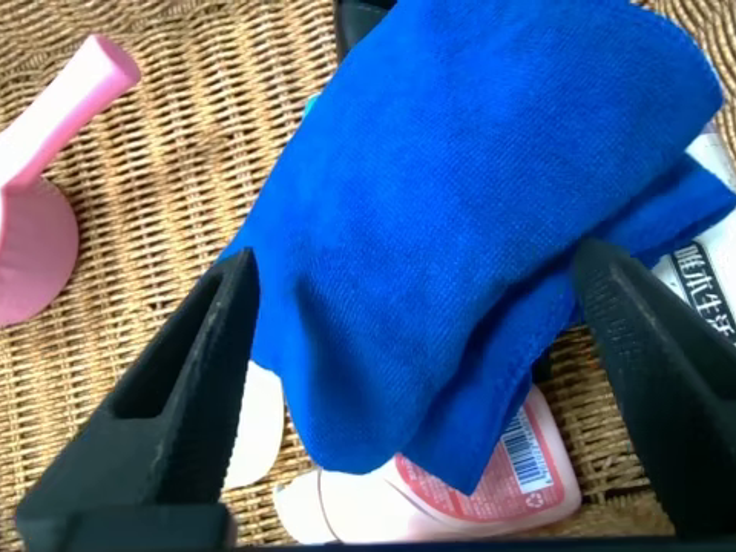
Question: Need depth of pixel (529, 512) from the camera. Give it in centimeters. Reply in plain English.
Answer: From where the picture was taken, pixel (529, 512) is about 17.7 cm away.

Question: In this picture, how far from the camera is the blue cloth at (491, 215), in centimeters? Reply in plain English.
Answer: The blue cloth at (491, 215) sits 11.7 cm from the camera.

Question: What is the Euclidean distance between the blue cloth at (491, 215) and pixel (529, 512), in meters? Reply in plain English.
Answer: The distance from the blue cloth at (491, 215) to pixel (529, 512) is 0.120 m.

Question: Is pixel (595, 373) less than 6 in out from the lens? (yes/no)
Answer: No

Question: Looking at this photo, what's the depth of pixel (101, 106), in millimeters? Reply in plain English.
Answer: Measured from the camera, pixel (101, 106) is 203 mm away.

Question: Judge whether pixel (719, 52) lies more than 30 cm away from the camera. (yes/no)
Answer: No

